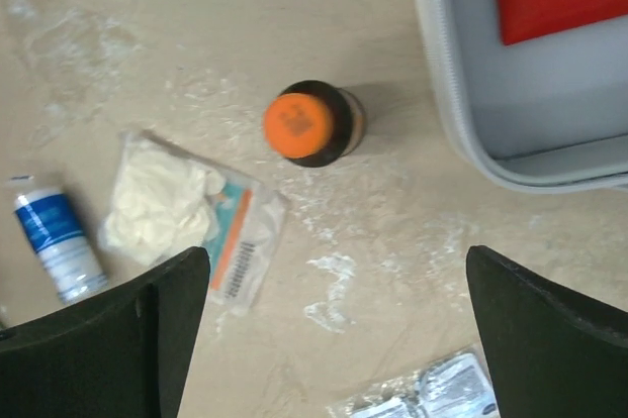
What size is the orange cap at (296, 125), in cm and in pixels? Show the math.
Physical span ≈ 3.1 cm
Edge pixels: (263, 125), (332, 125)
Span in pixels = 332 - 263 = 69 px
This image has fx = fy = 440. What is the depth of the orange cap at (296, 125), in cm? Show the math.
Depth = focal length * physical span / span in pixels = 440 * 3.1 / 69 = 19.8 cm
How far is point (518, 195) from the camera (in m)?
0.279
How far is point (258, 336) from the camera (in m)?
0.325
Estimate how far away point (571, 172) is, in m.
0.195
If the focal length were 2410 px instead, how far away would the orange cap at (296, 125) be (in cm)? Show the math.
Depth = focal length * physical span / span in pixels = 2410 * 3.1 / 69 = 108.3 cm
